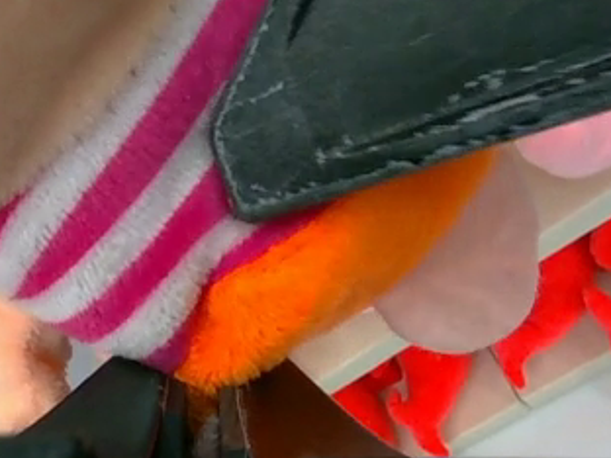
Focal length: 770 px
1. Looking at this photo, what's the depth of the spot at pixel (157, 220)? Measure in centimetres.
8.4
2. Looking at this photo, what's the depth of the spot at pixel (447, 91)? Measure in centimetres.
7.6
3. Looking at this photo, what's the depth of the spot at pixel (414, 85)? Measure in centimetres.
7.6
